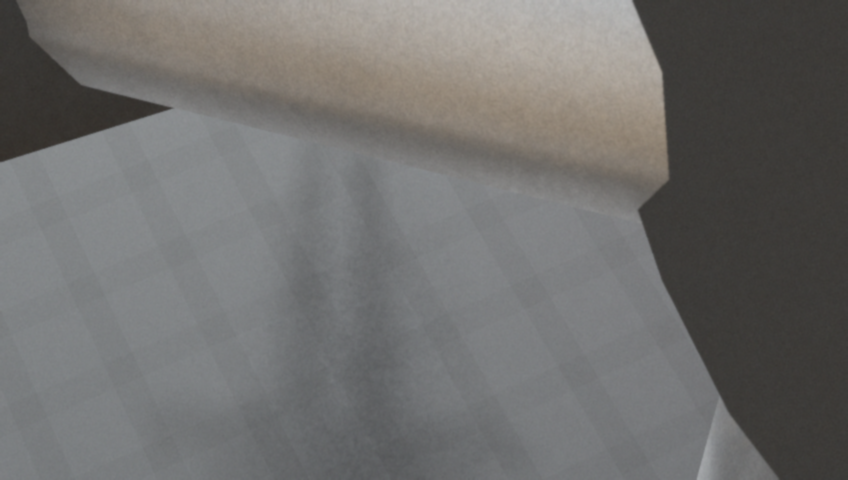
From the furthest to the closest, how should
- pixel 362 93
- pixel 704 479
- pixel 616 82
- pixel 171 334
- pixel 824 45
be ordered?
pixel 171 334, pixel 704 479, pixel 362 93, pixel 616 82, pixel 824 45

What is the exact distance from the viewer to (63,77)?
1.320 ft

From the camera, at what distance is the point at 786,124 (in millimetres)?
226

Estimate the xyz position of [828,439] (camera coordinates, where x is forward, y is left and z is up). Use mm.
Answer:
(246, -50, -25)

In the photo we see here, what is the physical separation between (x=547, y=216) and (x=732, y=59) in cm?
47.8

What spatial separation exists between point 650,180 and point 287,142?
460 mm

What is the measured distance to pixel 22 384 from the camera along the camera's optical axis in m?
0.680

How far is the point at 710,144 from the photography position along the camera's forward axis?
253 mm

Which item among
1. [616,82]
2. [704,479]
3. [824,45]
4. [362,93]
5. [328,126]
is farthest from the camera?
[704,479]

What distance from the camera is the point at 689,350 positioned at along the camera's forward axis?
0.688m

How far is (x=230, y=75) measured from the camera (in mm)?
344

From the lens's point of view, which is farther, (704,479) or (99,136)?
(99,136)

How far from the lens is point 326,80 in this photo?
12.69 inches

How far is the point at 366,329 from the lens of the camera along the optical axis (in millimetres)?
691

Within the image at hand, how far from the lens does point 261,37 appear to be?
0.329 metres

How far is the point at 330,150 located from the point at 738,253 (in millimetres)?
479

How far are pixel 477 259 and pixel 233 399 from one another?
100 mm

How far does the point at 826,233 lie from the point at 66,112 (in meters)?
0.224

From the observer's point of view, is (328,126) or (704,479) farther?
(704,479)

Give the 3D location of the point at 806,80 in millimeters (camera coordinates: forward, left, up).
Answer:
(217, -42, 17)

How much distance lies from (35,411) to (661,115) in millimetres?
446

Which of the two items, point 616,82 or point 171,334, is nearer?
point 616,82

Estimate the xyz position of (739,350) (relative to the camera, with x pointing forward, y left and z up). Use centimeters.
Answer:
(26.8, -4.3, -1.5)
